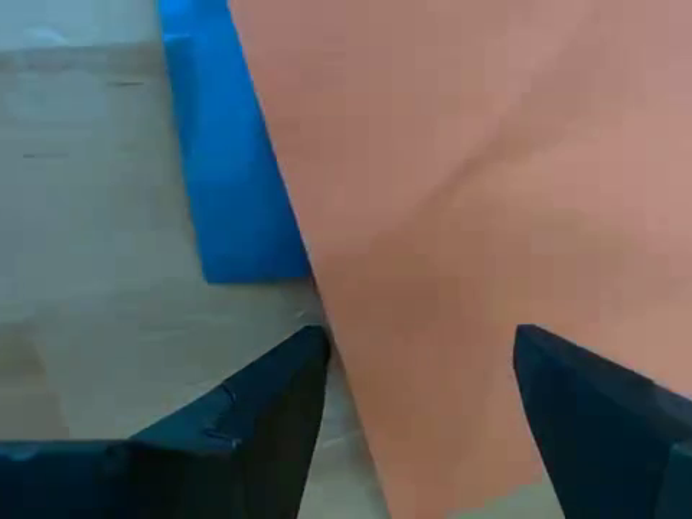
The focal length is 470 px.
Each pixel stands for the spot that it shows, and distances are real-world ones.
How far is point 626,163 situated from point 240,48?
98 millimetres

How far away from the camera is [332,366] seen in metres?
0.12

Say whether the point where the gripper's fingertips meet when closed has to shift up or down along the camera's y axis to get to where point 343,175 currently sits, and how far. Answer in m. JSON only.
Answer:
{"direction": "up", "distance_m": 0.038}

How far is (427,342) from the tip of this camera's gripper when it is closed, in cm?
1.1

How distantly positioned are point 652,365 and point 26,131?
0.17 meters

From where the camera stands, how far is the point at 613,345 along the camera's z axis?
0.14 metres

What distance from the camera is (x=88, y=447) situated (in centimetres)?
3.6

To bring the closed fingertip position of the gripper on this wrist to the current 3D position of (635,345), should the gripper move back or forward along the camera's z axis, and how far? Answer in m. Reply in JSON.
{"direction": "forward", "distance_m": 0.030}

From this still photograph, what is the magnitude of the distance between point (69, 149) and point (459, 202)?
0.08 meters

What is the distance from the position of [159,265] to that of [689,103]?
134mm

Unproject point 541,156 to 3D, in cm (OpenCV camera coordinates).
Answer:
(4.7, -2.5, 11.0)

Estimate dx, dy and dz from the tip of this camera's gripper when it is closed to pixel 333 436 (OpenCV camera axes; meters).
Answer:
(-0.020, 0.026, 0.013)

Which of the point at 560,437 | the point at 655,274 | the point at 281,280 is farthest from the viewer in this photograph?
the point at 655,274

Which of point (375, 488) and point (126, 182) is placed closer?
point (126, 182)

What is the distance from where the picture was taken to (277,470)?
7.2 centimetres

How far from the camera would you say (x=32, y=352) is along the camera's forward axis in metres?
0.10

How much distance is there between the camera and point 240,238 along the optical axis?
0.322ft

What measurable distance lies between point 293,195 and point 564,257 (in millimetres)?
74

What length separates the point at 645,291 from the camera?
0.13 meters

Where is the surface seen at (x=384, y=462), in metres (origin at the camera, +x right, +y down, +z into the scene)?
(0.011, 0.056, 0.129)

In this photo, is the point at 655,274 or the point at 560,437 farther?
the point at 655,274

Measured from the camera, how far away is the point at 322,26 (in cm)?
8.8

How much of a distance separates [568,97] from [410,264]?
5.4cm

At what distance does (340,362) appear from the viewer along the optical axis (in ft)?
0.38

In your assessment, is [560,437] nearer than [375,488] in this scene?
Yes

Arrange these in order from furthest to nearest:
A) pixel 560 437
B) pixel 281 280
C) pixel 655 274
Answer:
pixel 655 274, pixel 281 280, pixel 560 437

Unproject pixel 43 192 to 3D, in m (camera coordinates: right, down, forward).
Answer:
(-0.054, -0.012, 0.086)
